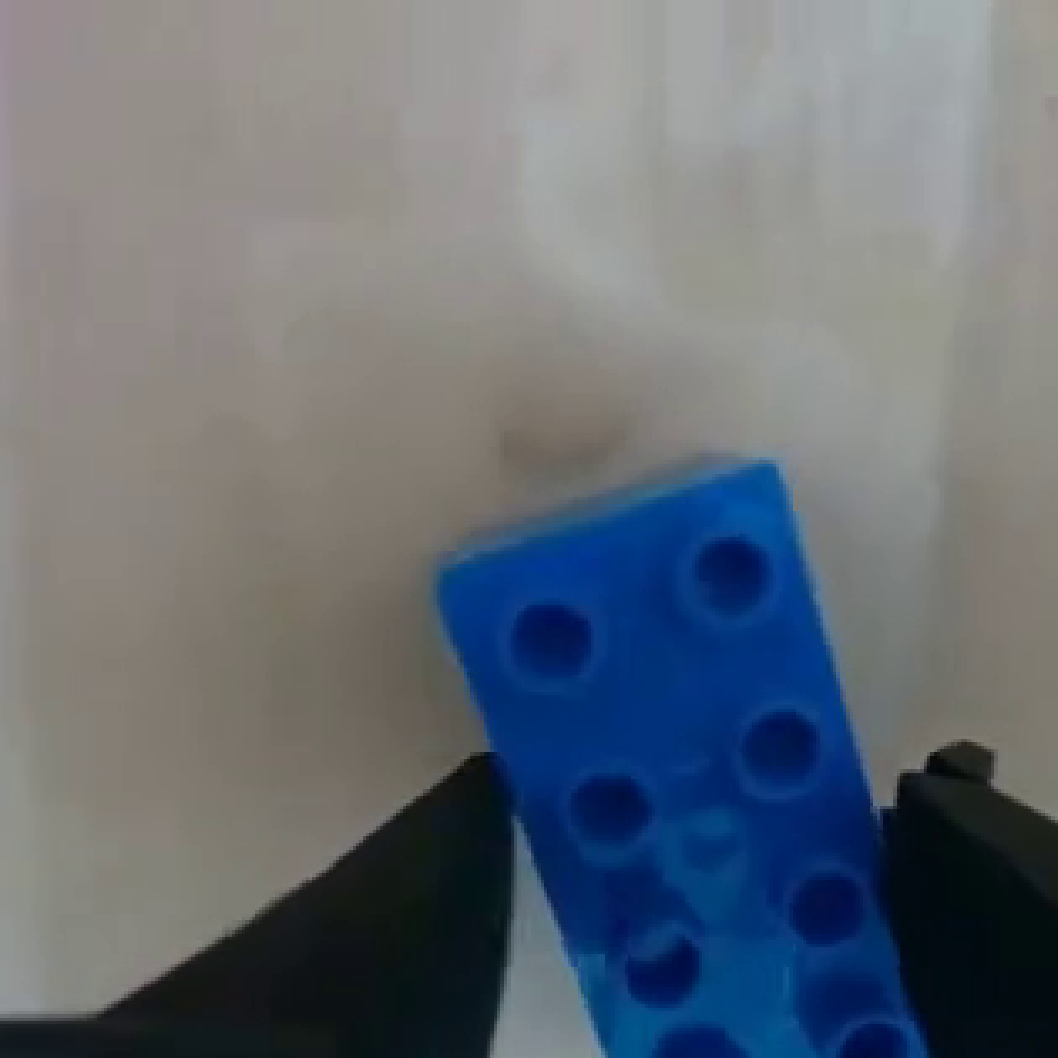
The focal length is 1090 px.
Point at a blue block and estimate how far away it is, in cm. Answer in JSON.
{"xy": [633, 623], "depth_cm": 9.2}
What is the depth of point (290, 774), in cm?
11.2
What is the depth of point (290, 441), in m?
0.11
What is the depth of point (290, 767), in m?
0.11
